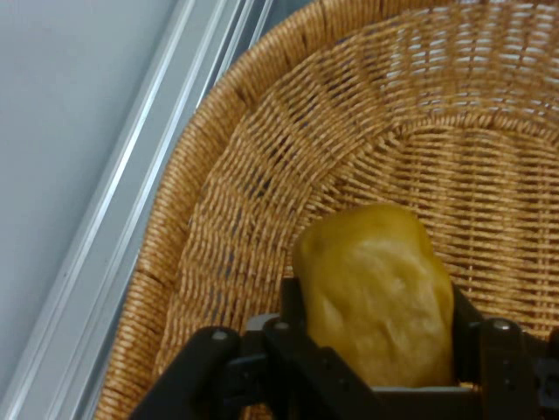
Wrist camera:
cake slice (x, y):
not found
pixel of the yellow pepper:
x=375, y=292
